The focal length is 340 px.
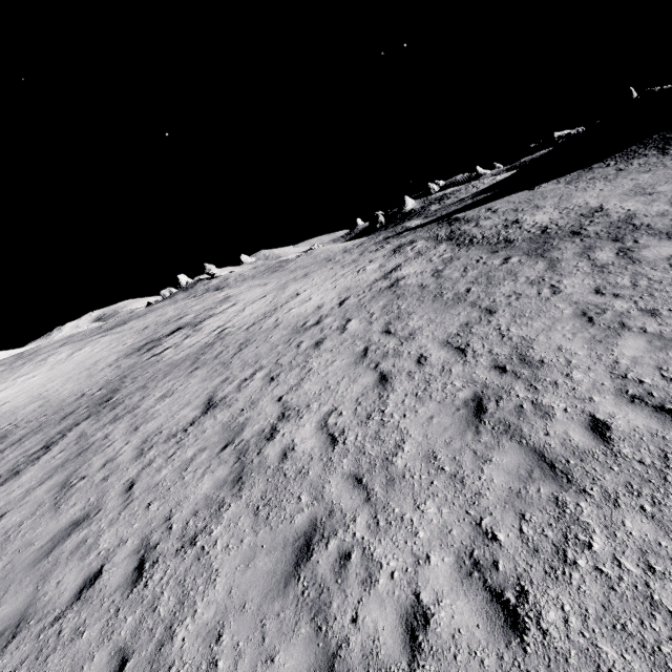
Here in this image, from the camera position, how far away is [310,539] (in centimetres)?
539

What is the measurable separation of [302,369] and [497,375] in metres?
5.72

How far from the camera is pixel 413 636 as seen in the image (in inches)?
153

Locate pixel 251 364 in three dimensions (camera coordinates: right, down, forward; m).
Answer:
(-3.14, 1.07, 12.47)

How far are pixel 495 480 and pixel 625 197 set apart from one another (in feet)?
56.4

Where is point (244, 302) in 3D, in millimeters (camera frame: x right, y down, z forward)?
(-6422, -2312, 23484)

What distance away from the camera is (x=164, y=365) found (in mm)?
15680

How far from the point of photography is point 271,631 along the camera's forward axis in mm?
4391

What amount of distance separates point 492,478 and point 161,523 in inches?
250

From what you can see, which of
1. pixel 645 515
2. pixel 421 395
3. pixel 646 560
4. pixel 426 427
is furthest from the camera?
pixel 421 395

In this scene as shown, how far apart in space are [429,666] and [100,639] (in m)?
4.86

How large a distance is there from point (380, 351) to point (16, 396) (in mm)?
19200

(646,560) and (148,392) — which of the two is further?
(148,392)

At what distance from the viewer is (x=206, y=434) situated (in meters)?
9.19

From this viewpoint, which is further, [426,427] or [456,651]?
[426,427]

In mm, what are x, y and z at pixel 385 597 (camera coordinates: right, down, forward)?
(640, 3362, 4312)

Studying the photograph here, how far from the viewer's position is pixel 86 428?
39.4 feet

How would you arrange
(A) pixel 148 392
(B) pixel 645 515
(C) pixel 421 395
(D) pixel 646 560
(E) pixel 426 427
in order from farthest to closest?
(A) pixel 148 392 > (C) pixel 421 395 > (E) pixel 426 427 > (B) pixel 645 515 > (D) pixel 646 560

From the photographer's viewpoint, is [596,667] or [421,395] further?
[421,395]

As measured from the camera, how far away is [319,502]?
5.97 metres

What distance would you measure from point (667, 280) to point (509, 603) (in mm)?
9127

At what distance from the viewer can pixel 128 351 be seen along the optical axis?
19.8 m

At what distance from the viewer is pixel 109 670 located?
4605 mm
